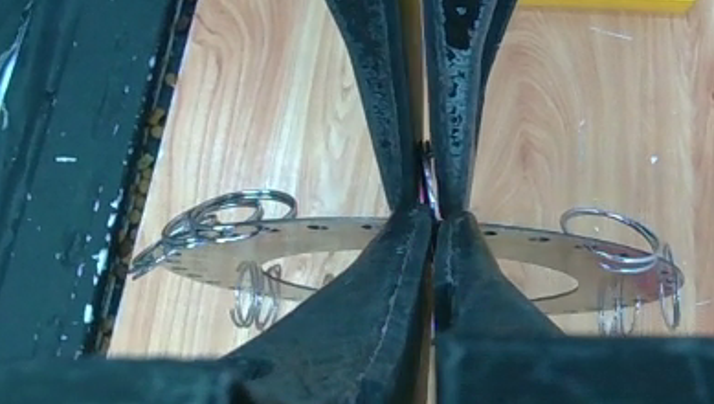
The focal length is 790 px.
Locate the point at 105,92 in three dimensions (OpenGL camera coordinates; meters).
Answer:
(-0.117, 0.053, -0.388)

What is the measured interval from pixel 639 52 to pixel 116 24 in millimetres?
264

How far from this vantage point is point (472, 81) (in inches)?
4.99

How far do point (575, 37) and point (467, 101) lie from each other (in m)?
0.290

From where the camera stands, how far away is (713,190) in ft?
1.223

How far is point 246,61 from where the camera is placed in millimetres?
393

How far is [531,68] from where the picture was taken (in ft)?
1.279

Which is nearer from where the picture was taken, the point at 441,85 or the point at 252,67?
the point at 441,85

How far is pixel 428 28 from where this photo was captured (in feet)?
0.407

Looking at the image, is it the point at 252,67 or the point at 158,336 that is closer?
the point at 158,336

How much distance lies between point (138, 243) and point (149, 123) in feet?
0.188

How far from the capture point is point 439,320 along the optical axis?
95 mm

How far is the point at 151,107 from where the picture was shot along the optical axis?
0.389m

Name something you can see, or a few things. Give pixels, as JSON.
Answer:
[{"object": "keyring", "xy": [635, 265]}]

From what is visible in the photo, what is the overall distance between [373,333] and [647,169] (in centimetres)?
32.2

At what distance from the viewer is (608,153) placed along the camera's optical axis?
1.241ft

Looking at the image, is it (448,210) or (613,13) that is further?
(613,13)

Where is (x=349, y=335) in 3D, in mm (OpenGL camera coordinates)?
(0, -14, -89)
